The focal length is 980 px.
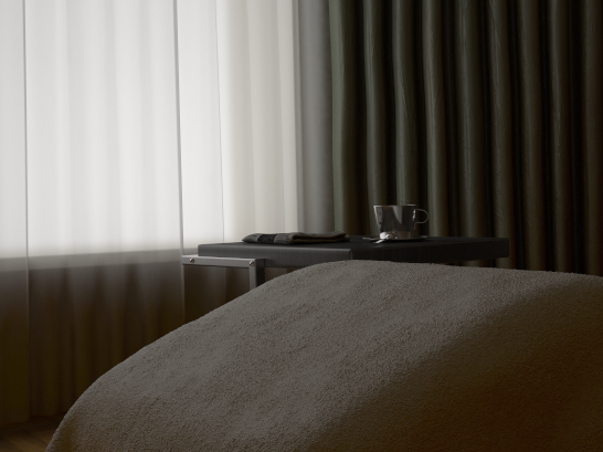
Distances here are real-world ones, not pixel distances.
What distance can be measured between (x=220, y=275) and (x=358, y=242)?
0.88m

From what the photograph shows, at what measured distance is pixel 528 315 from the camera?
114cm

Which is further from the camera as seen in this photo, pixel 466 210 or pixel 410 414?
pixel 466 210

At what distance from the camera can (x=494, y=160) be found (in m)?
2.99

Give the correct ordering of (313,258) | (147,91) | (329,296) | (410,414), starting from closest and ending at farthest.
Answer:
(410,414) → (329,296) → (313,258) → (147,91)

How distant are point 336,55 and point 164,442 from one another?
2.10 metres

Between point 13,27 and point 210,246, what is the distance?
2.98ft

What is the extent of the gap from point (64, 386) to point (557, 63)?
174 cm

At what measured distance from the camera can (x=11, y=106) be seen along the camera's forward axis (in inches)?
104

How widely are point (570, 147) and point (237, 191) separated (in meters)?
1.05

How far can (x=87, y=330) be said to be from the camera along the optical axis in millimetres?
2745

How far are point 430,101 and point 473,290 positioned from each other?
6.04 feet

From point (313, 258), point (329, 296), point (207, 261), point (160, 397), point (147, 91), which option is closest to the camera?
point (160, 397)

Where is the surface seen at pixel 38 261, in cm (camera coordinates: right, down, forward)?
(-73, 10, 270)

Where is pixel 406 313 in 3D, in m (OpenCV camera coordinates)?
(0.13, 0.11, 1.23)

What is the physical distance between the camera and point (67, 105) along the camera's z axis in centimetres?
273

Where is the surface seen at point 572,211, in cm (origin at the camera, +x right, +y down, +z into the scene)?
(85, -5, 306)

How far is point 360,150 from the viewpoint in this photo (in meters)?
3.15

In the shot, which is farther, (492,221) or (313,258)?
(492,221)

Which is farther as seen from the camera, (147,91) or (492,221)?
(492,221)

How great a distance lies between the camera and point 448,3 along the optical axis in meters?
3.06

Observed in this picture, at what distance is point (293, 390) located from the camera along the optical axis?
1.11 meters

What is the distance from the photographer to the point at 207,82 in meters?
2.95
